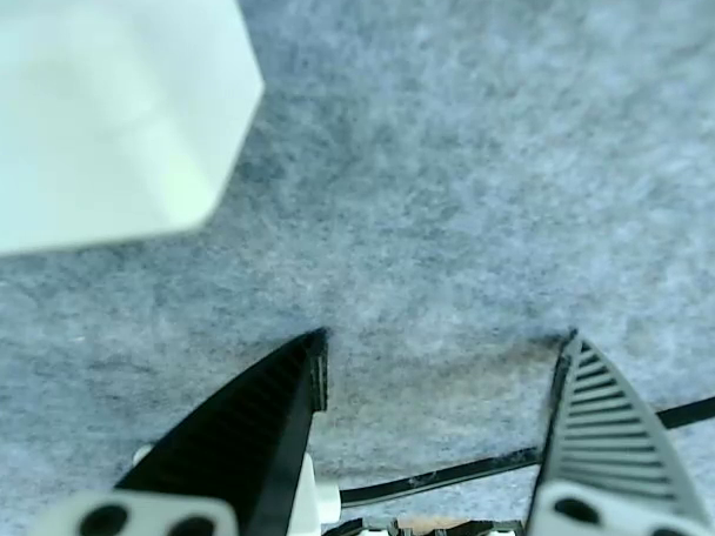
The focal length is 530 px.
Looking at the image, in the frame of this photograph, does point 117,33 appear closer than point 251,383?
Yes

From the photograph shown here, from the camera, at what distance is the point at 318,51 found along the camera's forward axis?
7.0 centimetres

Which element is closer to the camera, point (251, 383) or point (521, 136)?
point (521, 136)

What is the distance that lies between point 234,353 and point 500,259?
0.202ft

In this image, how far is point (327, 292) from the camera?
10.5cm

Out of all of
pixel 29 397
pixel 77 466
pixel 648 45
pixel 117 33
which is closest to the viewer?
pixel 117 33

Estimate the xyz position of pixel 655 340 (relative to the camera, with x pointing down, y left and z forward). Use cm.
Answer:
(1.7, -6.9, 12.4)

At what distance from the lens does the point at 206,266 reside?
0.098 metres

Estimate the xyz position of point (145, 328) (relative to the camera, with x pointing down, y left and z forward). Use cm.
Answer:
(1.3, 4.4, 11.1)

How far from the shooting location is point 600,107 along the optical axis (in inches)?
3.08

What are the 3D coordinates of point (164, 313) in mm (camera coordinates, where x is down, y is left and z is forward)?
(9, 39, 108)

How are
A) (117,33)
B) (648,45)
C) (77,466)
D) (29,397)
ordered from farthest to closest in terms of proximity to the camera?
(77,466)
(29,397)
(648,45)
(117,33)

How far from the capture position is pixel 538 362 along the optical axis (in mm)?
128

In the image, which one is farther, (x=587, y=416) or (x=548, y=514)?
(x=587, y=416)

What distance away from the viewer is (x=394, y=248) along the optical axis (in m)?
0.097

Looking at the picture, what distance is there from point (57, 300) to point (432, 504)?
149mm

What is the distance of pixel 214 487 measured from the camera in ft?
0.271

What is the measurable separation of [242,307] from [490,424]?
0.084m

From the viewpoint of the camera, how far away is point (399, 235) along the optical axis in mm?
95

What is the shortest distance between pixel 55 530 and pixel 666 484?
0.086m

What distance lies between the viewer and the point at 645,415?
0.093 metres

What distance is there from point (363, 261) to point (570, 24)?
50 mm

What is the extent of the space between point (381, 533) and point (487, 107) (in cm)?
18.0
